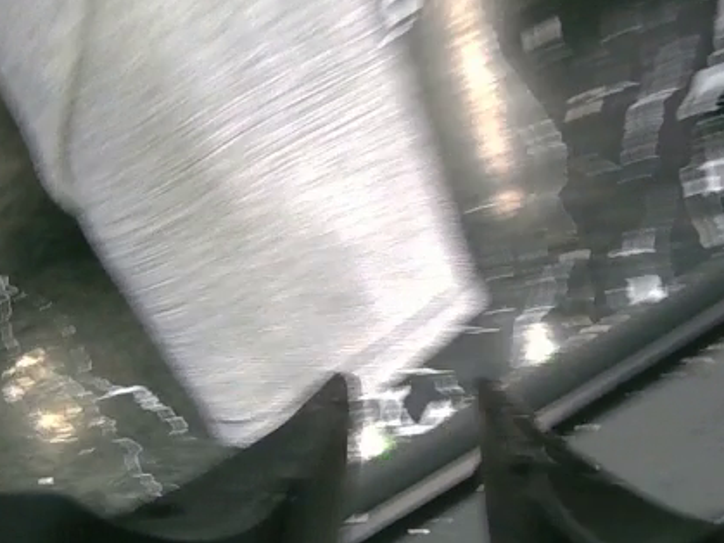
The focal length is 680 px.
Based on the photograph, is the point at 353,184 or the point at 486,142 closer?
the point at 353,184

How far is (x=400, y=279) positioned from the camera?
0.707ft

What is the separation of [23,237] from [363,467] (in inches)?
5.30

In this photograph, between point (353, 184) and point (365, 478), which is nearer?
point (353, 184)

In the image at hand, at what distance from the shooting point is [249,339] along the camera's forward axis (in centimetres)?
20.4

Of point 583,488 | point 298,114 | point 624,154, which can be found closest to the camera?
point 583,488

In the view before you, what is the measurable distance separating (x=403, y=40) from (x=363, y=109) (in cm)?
2.5

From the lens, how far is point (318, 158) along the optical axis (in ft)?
0.62

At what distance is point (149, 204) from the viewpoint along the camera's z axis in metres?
0.18

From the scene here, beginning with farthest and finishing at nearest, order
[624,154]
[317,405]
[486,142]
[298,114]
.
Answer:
1. [624,154]
2. [486,142]
3. [298,114]
4. [317,405]

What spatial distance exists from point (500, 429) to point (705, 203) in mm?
206

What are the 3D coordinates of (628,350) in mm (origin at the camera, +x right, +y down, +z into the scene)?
(115, 34, 281)

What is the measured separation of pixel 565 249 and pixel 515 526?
18.6 centimetres

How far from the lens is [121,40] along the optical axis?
0.17 m

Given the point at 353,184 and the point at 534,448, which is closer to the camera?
the point at 534,448

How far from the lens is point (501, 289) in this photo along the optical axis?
0.786ft

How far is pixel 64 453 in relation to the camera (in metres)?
0.20

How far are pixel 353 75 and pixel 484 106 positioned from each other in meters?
0.05

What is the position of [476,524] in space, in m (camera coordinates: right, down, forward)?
(0.048, 0.106, 0.273)

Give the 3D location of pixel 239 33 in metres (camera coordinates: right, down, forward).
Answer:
(-0.030, -0.058, 0.172)

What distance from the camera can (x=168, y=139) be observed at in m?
0.17

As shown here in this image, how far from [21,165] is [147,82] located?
37 mm

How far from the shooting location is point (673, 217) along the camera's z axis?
0.26 metres
